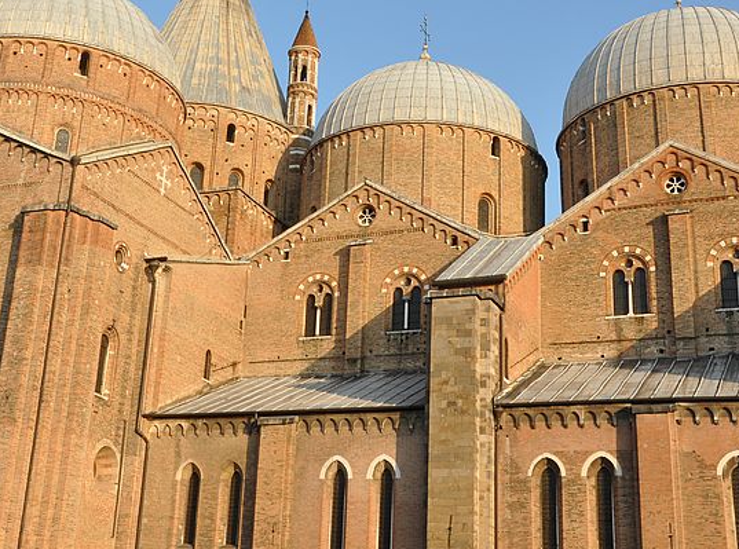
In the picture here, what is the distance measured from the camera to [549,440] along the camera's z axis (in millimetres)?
22561

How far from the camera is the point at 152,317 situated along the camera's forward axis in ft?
87.5

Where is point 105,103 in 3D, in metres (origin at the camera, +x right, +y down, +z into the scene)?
(-7.63, -4.92, 31.18)

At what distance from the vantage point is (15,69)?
102ft

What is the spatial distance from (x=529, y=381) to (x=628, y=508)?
3901 millimetres

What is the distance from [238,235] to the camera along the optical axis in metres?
35.3

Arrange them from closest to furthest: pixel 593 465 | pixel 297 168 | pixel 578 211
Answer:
pixel 593 465
pixel 578 211
pixel 297 168

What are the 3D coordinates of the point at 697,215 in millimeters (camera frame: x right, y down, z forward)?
(7755, -1413, 26359)

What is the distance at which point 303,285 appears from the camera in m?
29.7

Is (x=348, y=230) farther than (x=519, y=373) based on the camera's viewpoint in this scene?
Yes

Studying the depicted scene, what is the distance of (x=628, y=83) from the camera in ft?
110

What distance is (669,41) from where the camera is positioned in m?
33.5

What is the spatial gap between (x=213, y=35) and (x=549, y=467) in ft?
81.9

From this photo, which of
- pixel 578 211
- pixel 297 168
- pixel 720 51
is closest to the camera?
pixel 578 211

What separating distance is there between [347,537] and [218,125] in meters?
19.4

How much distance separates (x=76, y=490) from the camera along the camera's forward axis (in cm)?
2365

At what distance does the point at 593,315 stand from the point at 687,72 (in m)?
10.3

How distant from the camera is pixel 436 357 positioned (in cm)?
2326

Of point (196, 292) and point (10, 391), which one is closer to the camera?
point (10, 391)

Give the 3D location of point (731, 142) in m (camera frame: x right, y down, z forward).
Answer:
(10.34, -3.79, 31.75)

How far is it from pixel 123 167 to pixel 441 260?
8.42m

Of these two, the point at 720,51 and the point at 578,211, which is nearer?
the point at 578,211

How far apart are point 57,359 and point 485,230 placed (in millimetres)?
15530
